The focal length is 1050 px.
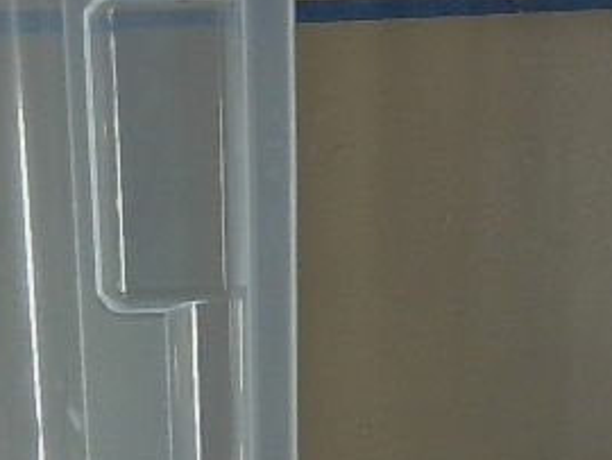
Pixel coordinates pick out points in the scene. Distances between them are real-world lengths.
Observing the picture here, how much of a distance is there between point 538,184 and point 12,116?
24.2cm

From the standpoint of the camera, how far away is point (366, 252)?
49.3 centimetres

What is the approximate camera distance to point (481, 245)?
0.501m

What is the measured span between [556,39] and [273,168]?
0.251 meters

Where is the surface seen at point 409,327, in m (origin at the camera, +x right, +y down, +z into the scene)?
(0.049, 0.046, 0.503)

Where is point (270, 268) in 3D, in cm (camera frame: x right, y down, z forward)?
(-1.0, 1.1, 29.2)

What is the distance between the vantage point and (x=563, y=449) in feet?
1.730

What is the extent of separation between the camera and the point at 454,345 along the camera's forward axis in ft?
1.668

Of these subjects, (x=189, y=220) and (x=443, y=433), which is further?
(x=443, y=433)

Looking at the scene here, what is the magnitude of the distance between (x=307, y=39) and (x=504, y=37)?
0.090 m

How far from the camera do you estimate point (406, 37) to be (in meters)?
0.477

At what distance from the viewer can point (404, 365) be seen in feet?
1.662

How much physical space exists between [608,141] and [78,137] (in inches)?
9.62

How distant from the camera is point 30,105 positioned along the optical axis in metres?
0.457

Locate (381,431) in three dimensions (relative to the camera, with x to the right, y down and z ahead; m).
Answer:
(0.037, 0.098, 0.511)

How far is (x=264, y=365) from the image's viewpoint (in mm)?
300

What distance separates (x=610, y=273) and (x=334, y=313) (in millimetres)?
135

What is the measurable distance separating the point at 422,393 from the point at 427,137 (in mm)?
124

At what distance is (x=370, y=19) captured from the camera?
47.3cm
